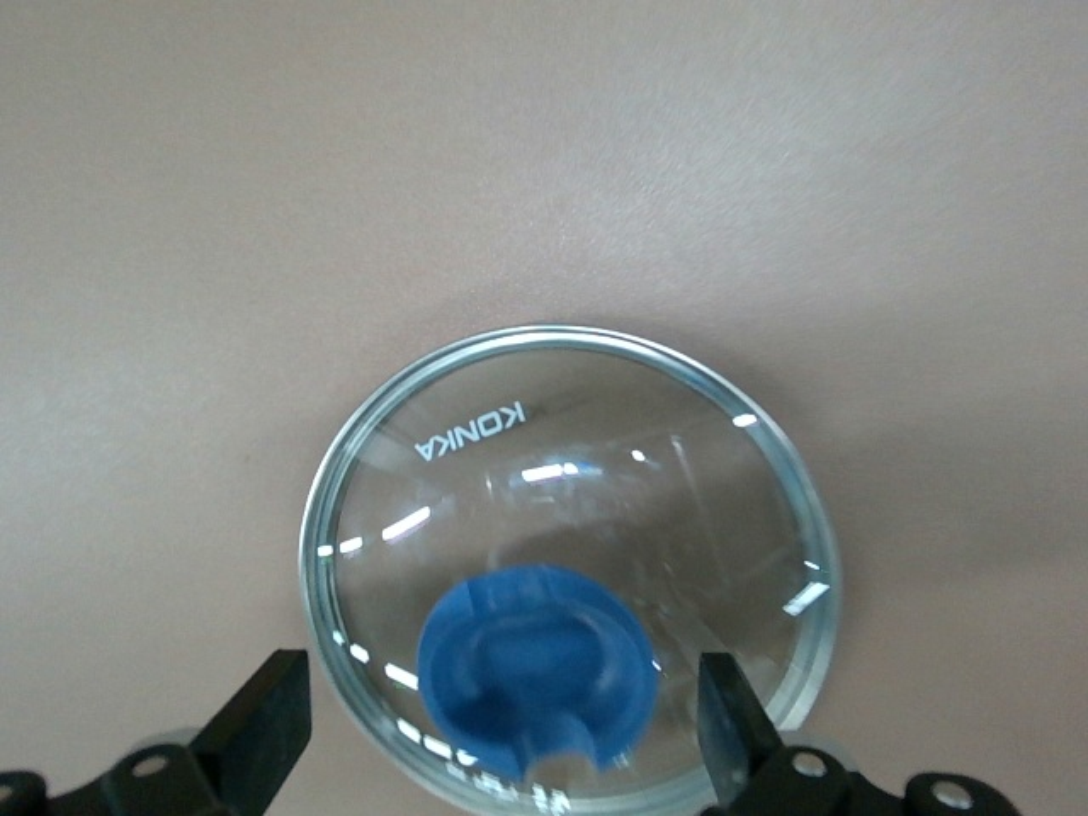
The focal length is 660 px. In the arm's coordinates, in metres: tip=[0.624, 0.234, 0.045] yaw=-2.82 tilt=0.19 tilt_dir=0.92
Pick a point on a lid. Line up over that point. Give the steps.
Lid: at (556, 514)
Spot straight below the gripper: (511, 655)
Error right in the picture: about 0.005 m
Error up in the picture: about 0.022 m
Picture right, in the arm's axes = (cos(yaw), sin(yaw)) = (cos(-2.82), sin(-2.82)) = (-0.949, -0.316)
Picture up, in the arm's axes = (-sin(yaw), cos(yaw)) = (0.316, -0.949)
Move = error right * picture right + error up * picture up = 0.005 * (-0.949, -0.316) + 0.022 * (0.316, -0.949) = (0.002, -0.022) m
New position = tip + move = (0.624, 0.234) + (0.002, -0.022) = (0.626, 0.212) m
Length of the move = sqrt(0.002^2 + (-0.022)^2) = 0.022 m
Lined up before moving (within 0.02 m)? 0.022 >= 0.02, so no
